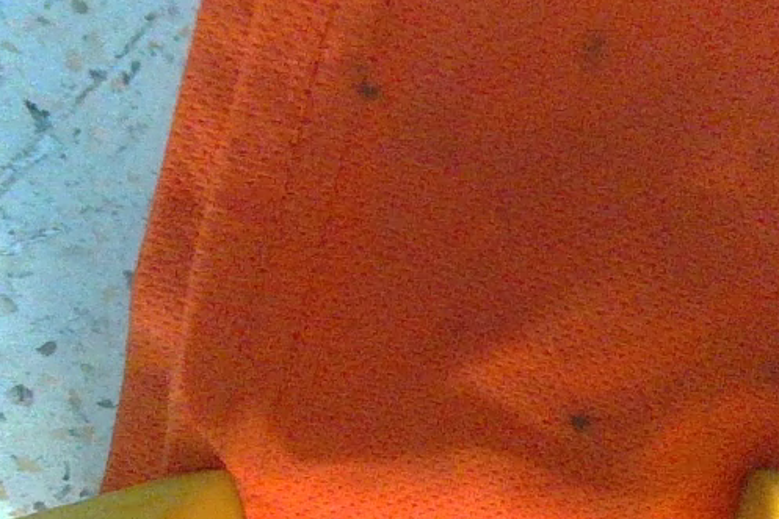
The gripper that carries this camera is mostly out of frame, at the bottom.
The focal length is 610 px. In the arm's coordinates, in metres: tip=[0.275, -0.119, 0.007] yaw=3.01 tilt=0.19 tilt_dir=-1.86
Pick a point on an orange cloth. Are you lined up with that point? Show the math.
Orange cloth: at (565, 215)
Going straight down, the gripper lands at: (484, 502)
Error right in the image ≈ 0.010 m
Error up in the image ≈ 0.045 m
Image right, in the arm's axes = (cos(yaw), sin(yaw)) = (cos(3.01), sin(3.01)) = (-0.991, 0.131)
Image up, in the arm's axes = (-sin(yaw), cos(yaw)) = (-0.131, -0.991)
Move = error right × image right + error up × image up = 0.010 × (-0.991, 0.131) + 0.045 × (-0.131, -0.991) = (-0.016, -0.043) m
New position = tip + move = (0.275, -0.119) + (-0.016, -0.043) = (0.259, -0.162) m
Length of the move = √((-0.016)² + (-0.043)²) = 0.046 m
Lined up (within 0.02 m)? 0.046 ≥ 0.02, so no
